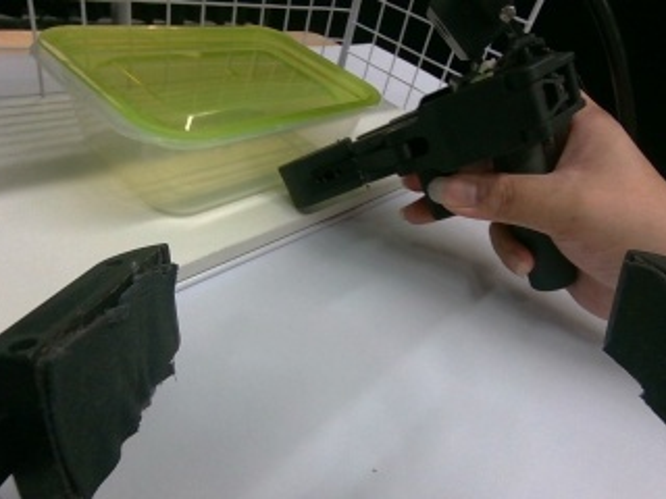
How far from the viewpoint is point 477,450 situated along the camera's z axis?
177 mm

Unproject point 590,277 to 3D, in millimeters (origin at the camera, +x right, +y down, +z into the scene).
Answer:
(122, 13, 209)

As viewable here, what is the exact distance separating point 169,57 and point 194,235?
0.138m

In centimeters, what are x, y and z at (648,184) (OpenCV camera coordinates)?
(13.1, -2.7, 18.1)

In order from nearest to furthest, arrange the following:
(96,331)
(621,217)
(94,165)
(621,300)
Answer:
1. (96,331)
2. (621,300)
3. (621,217)
4. (94,165)

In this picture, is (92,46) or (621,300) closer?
(621,300)

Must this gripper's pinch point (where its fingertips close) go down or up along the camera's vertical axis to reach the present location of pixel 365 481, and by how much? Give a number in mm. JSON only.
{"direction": "down", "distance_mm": 74}

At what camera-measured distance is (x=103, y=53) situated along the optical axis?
0.250 metres

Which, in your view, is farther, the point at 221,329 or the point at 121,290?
the point at 221,329

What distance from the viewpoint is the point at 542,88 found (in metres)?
0.170

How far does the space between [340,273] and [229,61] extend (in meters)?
0.167

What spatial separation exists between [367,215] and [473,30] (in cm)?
12.8

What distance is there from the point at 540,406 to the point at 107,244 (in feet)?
0.665

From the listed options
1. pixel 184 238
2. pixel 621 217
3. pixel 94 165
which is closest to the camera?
pixel 621 217

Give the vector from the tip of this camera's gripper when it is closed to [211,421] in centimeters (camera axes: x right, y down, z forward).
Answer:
(-5.7, 5.3, 4.8)

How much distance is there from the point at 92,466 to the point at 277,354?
0.418ft

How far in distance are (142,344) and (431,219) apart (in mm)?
190

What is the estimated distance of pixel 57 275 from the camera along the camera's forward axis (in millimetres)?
173

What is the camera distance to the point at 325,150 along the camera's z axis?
218mm

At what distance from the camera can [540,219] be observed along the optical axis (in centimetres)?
19.0

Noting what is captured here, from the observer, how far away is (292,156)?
0.251m

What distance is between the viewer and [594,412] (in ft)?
0.676

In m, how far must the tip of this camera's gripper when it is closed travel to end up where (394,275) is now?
0.135

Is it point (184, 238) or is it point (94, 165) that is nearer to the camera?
point (184, 238)

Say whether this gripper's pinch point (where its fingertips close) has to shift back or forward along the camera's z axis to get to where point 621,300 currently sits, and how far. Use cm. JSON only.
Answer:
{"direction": "back", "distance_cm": 2.7}

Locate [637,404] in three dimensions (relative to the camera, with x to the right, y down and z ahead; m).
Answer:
(0.151, 0.077, 0.217)

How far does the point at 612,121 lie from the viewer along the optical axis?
0.191 m
